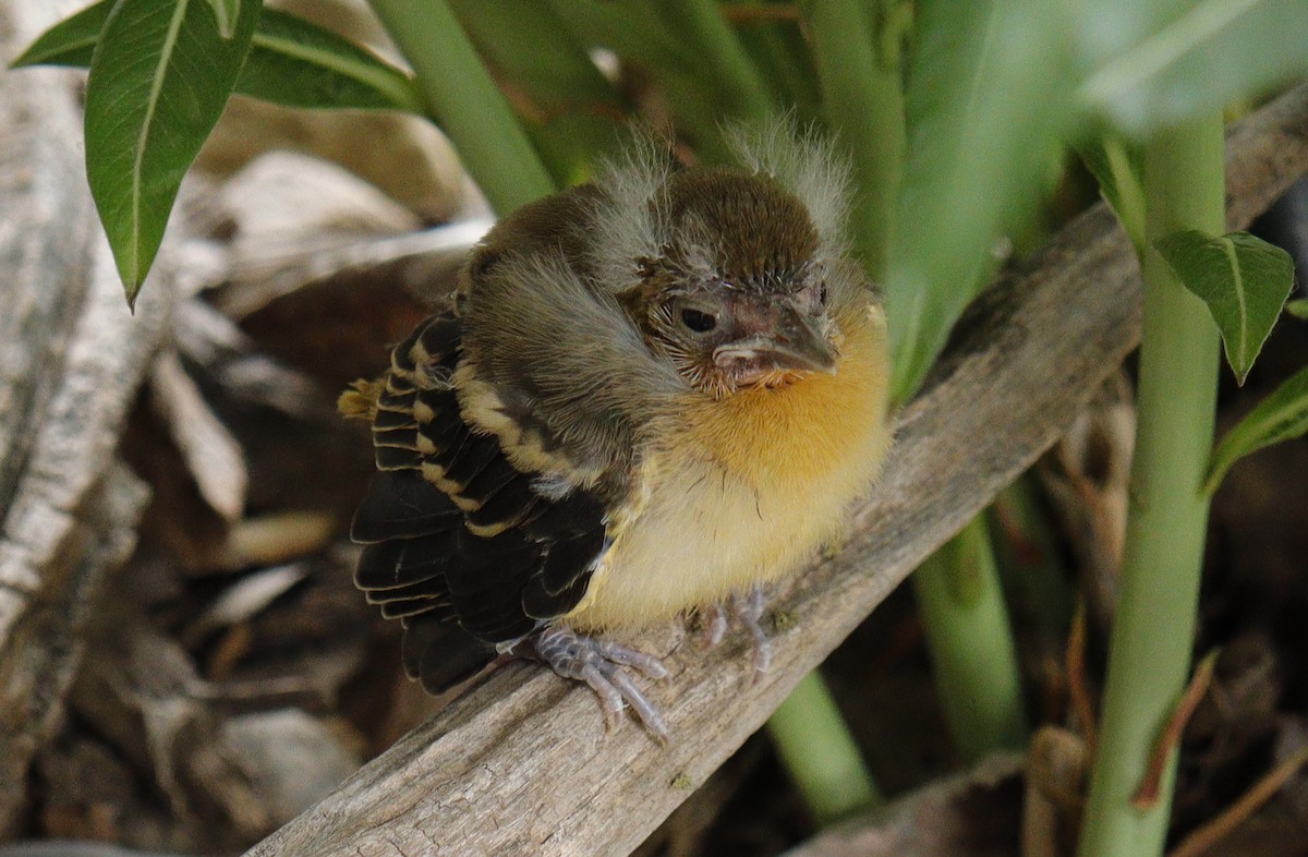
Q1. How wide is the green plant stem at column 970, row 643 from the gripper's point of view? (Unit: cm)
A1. 1.3 centimetres

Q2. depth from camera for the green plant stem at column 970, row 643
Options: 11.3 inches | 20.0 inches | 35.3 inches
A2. 11.3 inches

